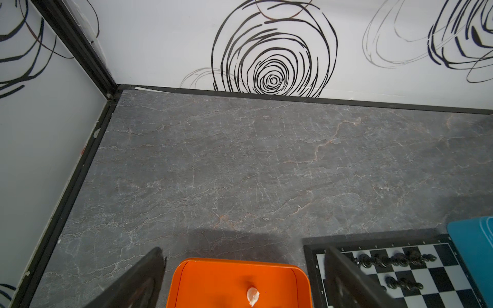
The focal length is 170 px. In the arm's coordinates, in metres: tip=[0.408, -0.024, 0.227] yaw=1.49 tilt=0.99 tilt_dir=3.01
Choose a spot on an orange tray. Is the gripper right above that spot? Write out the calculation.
Orange tray: at (213, 288)
Spot straight below the gripper: (232, 260)
Error right in the picture ≈ -0.025 m
Error up in the picture ≈ -0.034 m
Picture right, in the arm's axes = (cos(yaw), sin(yaw)) = (cos(1.49), sin(1.49)) = (0.081, 0.997)
Picture up, in the arm's axes = (-sin(yaw), cos(yaw)) = (-0.997, 0.081)
Move = error right × picture right + error up × picture up = -0.025 × (0.081, 0.997) + (-0.034) × (-0.997, 0.081) = (0.032, -0.028) m
Target = tip + move = (0.408, -0.024) + (0.032, -0.028) = (0.440, -0.052) m
Length of the move = √(0.032² + (-0.028)²) = 0.043 m
Lined up (within 0.02 m)? 0.043 ≥ 0.02, so no
